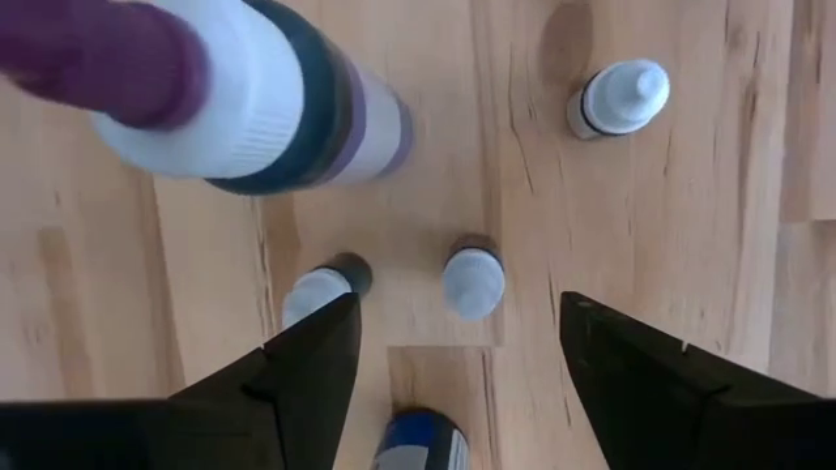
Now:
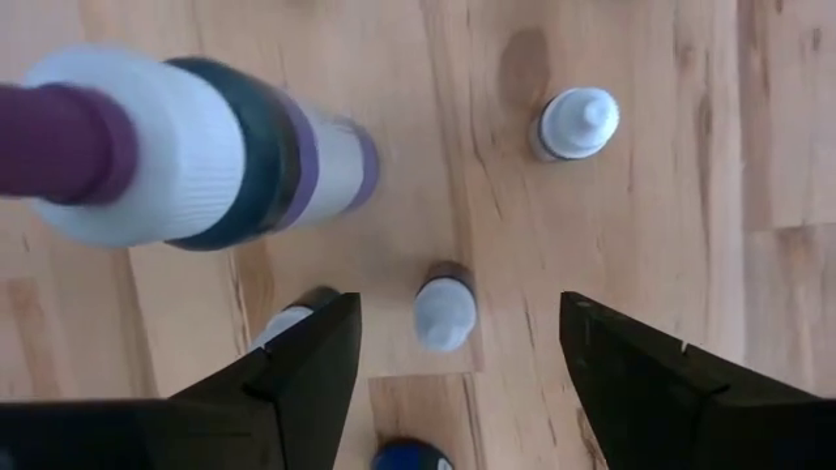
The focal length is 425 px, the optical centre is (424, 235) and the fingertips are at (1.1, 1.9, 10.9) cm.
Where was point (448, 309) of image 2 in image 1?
[478, 278]
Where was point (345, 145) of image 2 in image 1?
[387, 108]
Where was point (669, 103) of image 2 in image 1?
[715, 84]
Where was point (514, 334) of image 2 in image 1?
[536, 312]
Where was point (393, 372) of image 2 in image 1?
[412, 342]
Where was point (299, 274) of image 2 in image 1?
[327, 238]
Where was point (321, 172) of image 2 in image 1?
[367, 132]
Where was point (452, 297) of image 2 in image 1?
[482, 268]
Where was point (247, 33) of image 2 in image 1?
out of view
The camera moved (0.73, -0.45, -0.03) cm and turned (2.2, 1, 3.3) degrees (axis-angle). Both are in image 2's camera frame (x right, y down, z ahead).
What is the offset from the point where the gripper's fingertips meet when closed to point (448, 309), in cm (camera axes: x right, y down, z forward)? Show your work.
In image 1: (478, 278)
Lens distortion: small
With the camera's turn undone = (478, 278) rotated by (-2.2, -1, -3.3) degrees = (474, 291)
Disparity in x = 474 - 448 = 26 px
Pixels from centre = 474 - 424 = 50 px
Depth = (focal length * move right - pixels from centre * move ahead) / disparity = (425 * 0.73 - 50 * (-0.03)) / 26 = (310.25 - (-1.5)) / 26 = 311.75 / 26 = 12.0 cm
Right of the camera = (x - centre x) * depth / focal length = (448 - 424) * 12.0 / 425 = 0.7 cm
Down from the camera = (y - centre y) * depth / focal length = (309 - 235) * 12.0 / 425 = 2.1 cm
From the fingertips = (right, down, depth) - fingertips = (0.7, 2.1, 12.0) - (1.1, 1.9, 10.9) = (-0.4, 0.2, 1.1) cm
If I closed now, would that point be between the fingertips? maybe
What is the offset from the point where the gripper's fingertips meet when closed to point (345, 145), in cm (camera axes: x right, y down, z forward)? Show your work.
In image 1: (387, 108)
Lens distortion: small
With the camera's turn undone = (387, 108) rotated by (-2.2, -1, -3.3) degrees = (373, 128)
Disparity in x = 373 - 345 = 28 px
Pixels from centre = 373 - 424 = -51 px
Depth = (focal length * move right - pixels from centre * move ahead) / disparity = (425 * 0.73 - (-51) * (-0.03)) / 28 = (310.25 - 1.53) / 28 = 308.72 / 28 = 11.0 cm
Right of the camera = (x - centre x) * depth / focal length = (345 - 424) * 11.0 / 425 = -2.0 cm
Down from the camera = (y - centre y) * depth / focal length = (145 - 235) * 11.0 / 425 = -2.3 cm
From the fingertips = (right, down, depth) - fingertips = (-2.0, -2.3, 11.0) - (1.1, 1.9, 10.9) = (-3.1, -4.2, 0.1) cm
If I closed now, would that point be between the fingertips? no
